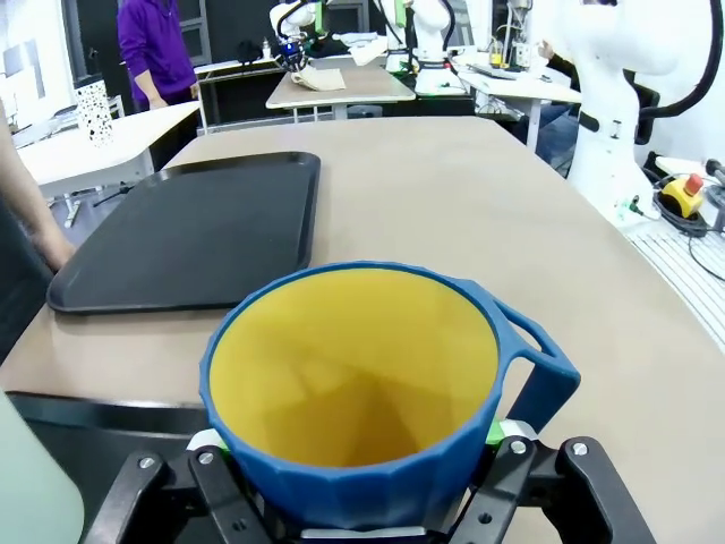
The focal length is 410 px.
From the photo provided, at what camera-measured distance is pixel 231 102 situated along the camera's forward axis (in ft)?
12.84

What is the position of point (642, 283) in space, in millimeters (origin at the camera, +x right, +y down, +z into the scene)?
(252, 5, 308)

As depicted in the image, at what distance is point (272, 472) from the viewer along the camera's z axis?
0.255ft

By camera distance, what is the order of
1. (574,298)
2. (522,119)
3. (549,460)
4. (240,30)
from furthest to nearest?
(240,30), (522,119), (574,298), (549,460)

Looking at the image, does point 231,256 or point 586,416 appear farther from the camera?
point 231,256

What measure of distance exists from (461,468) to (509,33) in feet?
16.77

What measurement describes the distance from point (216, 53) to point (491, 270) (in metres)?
4.62

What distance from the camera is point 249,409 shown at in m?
0.12

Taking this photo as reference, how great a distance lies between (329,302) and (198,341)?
0.18m

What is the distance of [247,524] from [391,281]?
3.30 inches

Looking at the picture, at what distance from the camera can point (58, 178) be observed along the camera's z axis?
0.73m

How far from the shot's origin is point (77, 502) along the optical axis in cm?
15.6

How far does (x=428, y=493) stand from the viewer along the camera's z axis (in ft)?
0.27

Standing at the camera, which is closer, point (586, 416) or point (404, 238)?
point (586, 416)

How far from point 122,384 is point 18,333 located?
6.83 inches

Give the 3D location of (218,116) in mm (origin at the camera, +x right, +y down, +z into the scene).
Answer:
(-1540, -1742, 3985)

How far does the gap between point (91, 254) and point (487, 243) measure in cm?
41.6

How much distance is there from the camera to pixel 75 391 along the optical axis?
9.22 inches

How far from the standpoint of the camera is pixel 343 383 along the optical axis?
0.479ft

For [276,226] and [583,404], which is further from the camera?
[276,226]

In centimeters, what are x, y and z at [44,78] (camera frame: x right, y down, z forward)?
(-411.5, -259.6, 370.1)

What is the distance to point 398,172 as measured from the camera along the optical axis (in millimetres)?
520

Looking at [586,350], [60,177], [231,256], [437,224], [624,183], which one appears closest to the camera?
[586,350]
